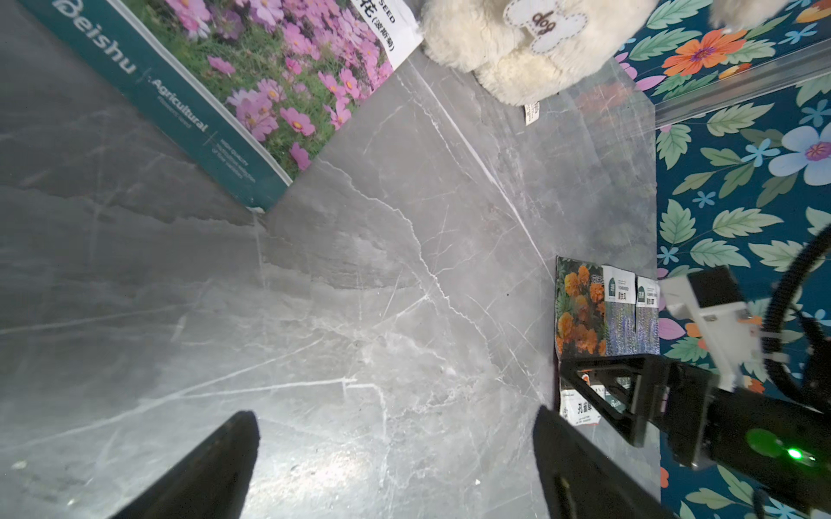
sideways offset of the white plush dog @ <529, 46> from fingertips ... Right by 4 inches.
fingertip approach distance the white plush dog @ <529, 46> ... 7 inches.
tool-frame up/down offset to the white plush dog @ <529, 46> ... Up by 5 inches.
